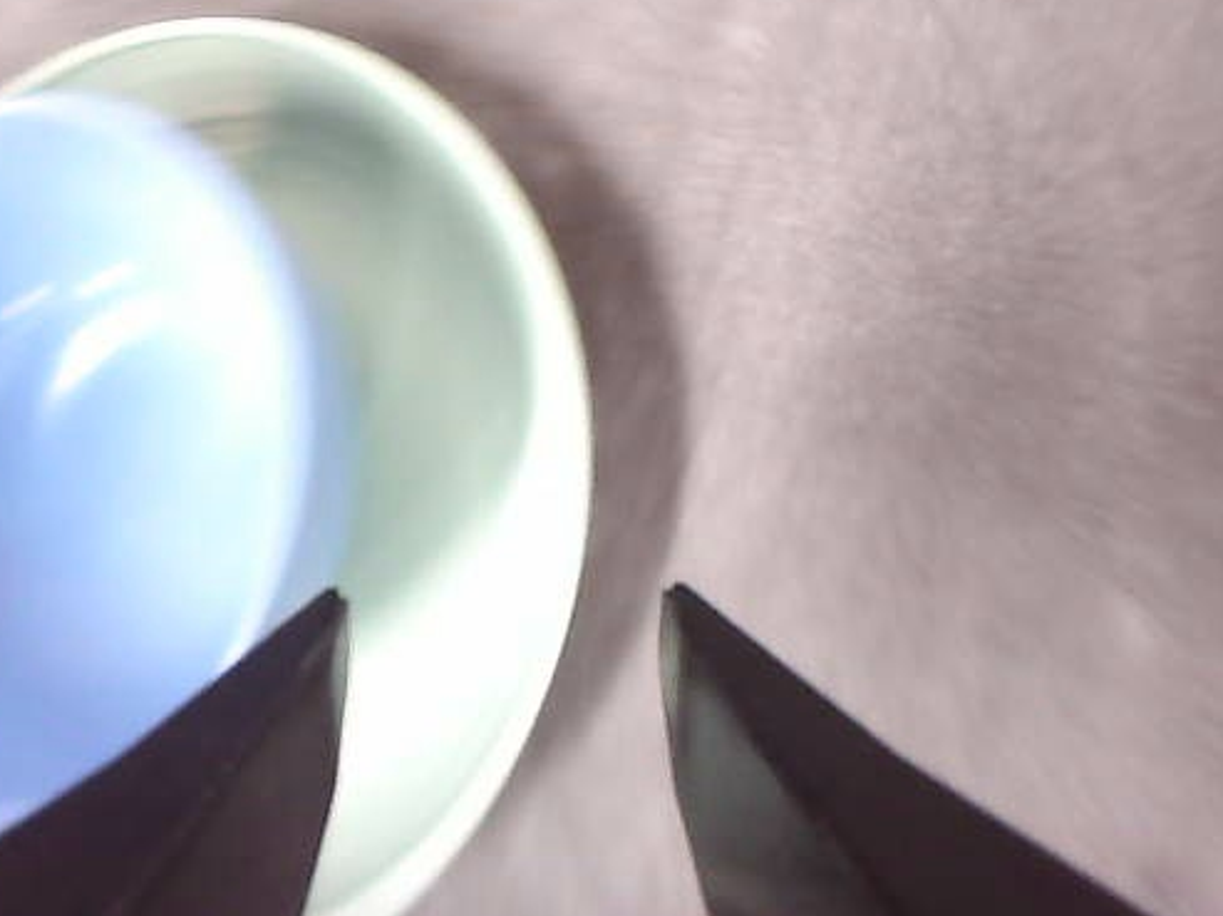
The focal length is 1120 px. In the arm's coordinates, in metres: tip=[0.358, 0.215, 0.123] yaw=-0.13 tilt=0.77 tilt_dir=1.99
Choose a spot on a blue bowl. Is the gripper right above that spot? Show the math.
Blue bowl: at (40, 458)
Going straight down, the gripper lands at: (727, 642)
Offset right in the image ≈ -0.147 m
Offset up in the image ≈ 0.038 m
Image right, in the arm's axes = (cos(yaw), sin(yaw)) = (cos(-0.13), sin(-0.13)) = (0.992, -0.130)
Image up, in the arm's axes = (-sin(yaw), cos(yaw)) = (0.130, 0.992)
Move = offset right · image right + offset up · image up = -0.147 · (0.992, -0.130) + 0.038 · (0.130, 0.992) = (-0.141, 0.057) m
Target = tip + move = (0.358, 0.215) + (-0.141, 0.057) = (0.217, 0.272) m
Distance to move = √((-0.141)² + 0.057²) = 0.152 m
Lined up (within 0.02 m)? 0.152 ≥ 0.02, so no
